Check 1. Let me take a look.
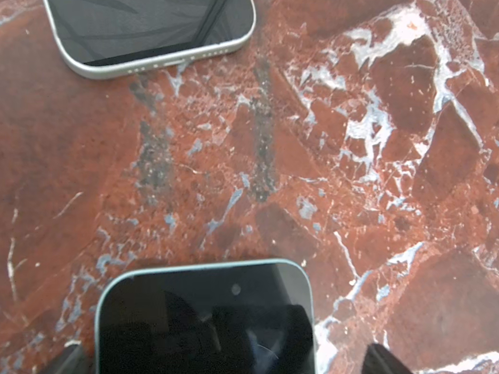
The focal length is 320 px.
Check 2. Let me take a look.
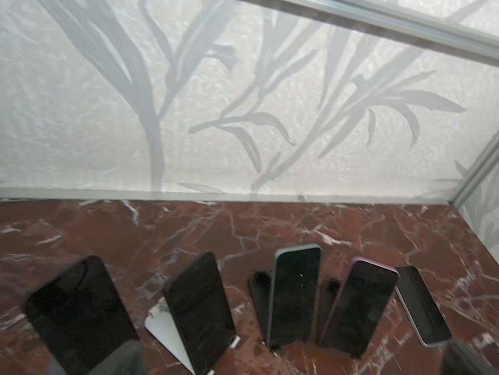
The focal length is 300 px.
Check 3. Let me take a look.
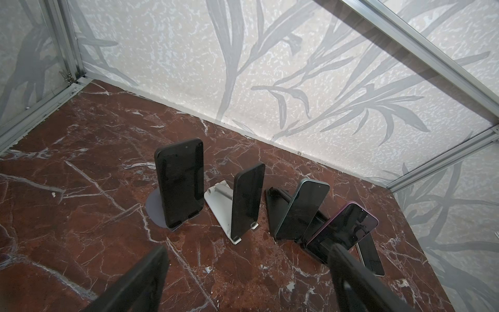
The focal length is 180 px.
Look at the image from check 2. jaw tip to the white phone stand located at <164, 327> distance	39 centimetres
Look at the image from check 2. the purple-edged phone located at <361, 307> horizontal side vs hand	Right
